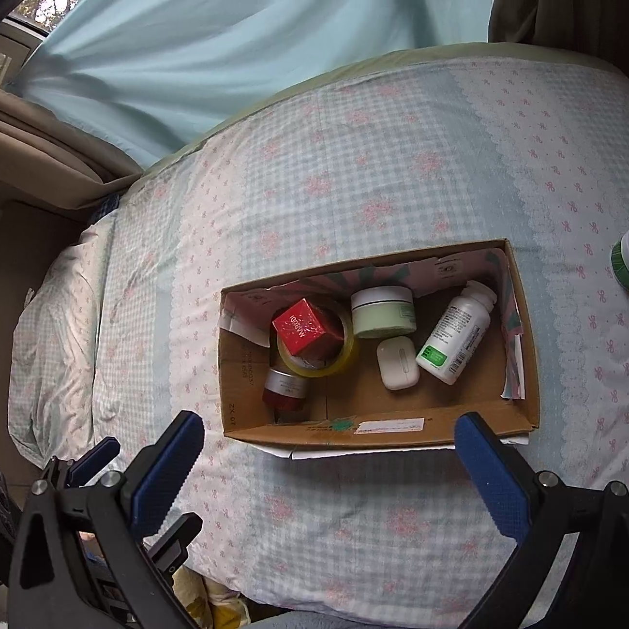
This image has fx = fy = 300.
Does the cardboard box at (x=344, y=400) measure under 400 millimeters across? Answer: yes
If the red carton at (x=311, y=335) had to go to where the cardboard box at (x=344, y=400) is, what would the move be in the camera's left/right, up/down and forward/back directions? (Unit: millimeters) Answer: right: 35 millimeters; down: 81 millimeters; forward: 83 millimeters
